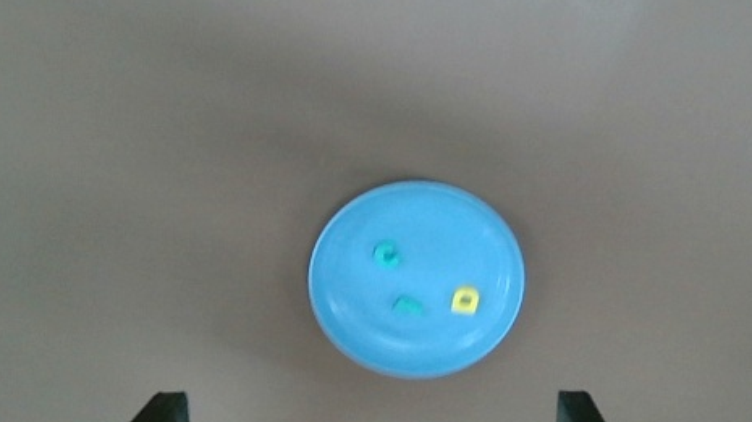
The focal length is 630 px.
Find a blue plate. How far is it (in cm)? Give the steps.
Location: (418, 265)
Edges: (309, 279), (524, 279)
Span in pixels = 524 - 309 = 215 px
Physical span: about 19.8 cm
Distance = focal length * physical span / span in pixels = 630 * 19.8 / 215 = 58.0 cm
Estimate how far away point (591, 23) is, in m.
0.527
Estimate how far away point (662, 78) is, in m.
0.541
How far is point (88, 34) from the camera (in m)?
0.534
